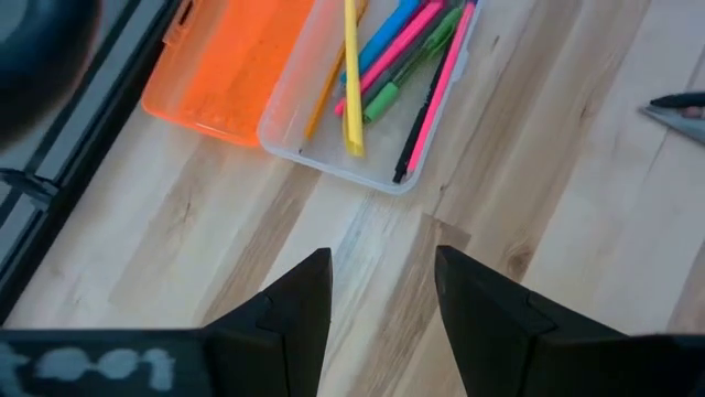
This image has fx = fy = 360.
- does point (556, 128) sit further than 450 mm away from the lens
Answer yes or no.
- No
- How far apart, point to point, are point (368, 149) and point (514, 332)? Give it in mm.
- approx 243 mm
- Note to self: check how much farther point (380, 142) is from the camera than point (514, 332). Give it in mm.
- Something like 232 mm.
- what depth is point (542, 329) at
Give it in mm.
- Depth: 60 mm.
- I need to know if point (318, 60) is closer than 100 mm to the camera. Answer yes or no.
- No
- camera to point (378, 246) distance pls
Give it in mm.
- Estimated at 281 mm.
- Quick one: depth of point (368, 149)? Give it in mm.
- 297 mm, roughly.
